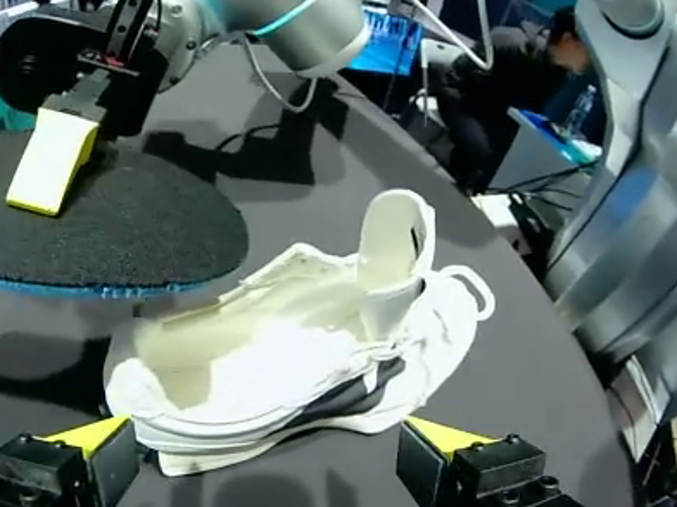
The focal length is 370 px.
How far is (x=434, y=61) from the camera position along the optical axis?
1646mm

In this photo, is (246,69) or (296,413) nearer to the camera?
(296,413)

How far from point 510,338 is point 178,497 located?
0.34 metres

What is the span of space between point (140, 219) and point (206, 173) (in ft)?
1.04

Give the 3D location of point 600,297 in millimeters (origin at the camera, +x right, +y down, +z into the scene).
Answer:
(516, 67, 577)

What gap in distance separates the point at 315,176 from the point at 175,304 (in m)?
0.25

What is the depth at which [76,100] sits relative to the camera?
0.11 meters

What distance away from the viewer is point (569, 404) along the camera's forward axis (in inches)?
12.51

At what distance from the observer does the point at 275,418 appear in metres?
0.17

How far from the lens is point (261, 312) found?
0.20 meters

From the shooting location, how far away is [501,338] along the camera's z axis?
35.3 cm

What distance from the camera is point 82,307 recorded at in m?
0.26

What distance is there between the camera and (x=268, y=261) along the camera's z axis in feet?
1.13

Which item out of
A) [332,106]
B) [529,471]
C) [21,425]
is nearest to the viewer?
[529,471]

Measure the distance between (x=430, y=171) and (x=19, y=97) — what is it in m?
0.52

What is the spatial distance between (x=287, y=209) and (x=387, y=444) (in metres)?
0.26

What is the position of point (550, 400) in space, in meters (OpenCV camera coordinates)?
(0.229, 0.144, 0.315)

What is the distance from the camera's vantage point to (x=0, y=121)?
26.2cm

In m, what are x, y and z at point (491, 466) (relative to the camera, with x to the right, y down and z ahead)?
(0.035, 0.045, 0.065)

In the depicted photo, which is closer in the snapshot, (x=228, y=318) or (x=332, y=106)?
(x=228, y=318)

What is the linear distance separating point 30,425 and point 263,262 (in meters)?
0.25

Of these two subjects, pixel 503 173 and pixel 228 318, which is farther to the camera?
pixel 503 173

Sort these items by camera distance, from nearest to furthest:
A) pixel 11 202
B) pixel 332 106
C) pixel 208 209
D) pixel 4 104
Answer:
pixel 11 202 < pixel 208 209 < pixel 4 104 < pixel 332 106
